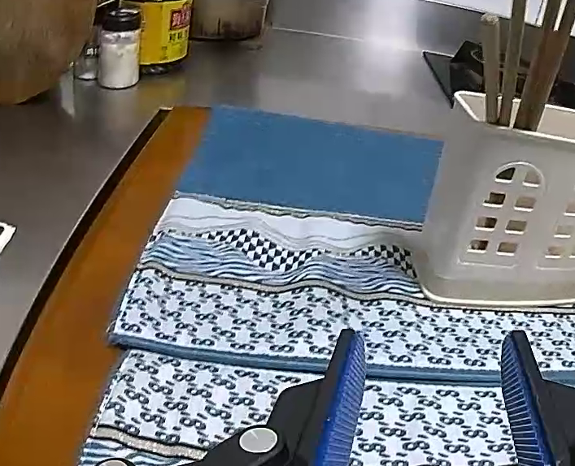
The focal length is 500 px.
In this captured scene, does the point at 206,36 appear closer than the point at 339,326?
No

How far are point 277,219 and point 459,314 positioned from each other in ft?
0.557

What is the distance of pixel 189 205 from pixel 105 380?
183mm

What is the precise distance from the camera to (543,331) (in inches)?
12.96

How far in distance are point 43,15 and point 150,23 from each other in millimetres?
183

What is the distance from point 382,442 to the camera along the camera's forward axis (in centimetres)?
26.0

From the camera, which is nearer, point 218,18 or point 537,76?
point 537,76

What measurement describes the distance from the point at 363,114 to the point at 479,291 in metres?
0.409

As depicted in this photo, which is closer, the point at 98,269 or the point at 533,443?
the point at 533,443

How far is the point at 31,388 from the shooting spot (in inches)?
10.86

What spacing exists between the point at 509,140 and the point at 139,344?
0.261 m

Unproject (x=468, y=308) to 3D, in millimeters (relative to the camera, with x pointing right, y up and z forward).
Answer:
(132, -57, 353)

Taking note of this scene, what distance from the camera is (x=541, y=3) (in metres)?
0.985

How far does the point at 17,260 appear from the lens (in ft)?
1.253

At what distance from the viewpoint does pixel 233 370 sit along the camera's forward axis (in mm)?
298

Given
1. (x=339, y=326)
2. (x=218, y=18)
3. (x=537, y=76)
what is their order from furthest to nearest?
1. (x=218, y=18)
2. (x=339, y=326)
3. (x=537, y=76)

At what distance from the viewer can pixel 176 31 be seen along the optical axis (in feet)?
2.363

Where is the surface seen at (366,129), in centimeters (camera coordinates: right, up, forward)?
(8.7, 11.8, 55.7)

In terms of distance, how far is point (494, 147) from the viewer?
0.281 m

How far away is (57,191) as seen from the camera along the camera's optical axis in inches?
18.37

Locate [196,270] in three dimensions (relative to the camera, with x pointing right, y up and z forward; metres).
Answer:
(-0.068, -0.027, 0.366)

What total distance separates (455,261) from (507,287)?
5.2 centimetres

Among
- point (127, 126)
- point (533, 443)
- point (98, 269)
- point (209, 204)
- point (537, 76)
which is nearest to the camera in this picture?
point (533, 443)
